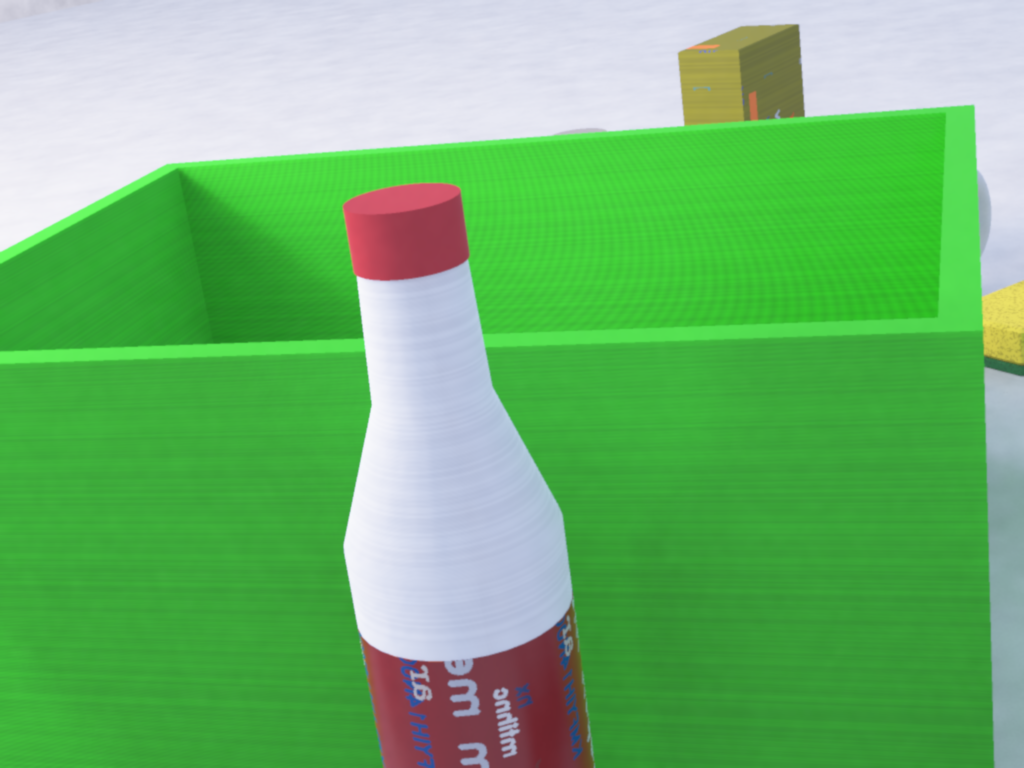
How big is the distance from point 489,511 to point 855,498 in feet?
0.389

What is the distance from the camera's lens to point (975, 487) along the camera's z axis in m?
0.445

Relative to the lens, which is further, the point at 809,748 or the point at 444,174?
the point at 444,174

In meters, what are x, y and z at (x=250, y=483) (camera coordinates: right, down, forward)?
(-0.085, 0.032, 0.508)

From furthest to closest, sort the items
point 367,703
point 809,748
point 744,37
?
point 744,37, point 367,703, point 809,748

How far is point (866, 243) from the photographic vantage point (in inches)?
28.34

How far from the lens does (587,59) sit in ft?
6.687

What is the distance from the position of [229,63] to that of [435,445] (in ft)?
7.085

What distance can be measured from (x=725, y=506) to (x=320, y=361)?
0.431 feet

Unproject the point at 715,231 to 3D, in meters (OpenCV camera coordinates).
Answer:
(0.095, -0.071, 0.736)

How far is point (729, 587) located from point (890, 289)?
0.952 ft

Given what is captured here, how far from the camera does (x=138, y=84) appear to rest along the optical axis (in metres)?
2.360

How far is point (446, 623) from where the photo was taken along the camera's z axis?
404 millimetres

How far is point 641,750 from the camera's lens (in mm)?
507

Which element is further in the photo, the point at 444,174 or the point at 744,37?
the point at 744,37

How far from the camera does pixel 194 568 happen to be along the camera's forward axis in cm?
52.7

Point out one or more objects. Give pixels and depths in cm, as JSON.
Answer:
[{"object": "bottle", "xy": [452, 518], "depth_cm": 39.9}]

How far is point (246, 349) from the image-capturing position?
19.56 inches
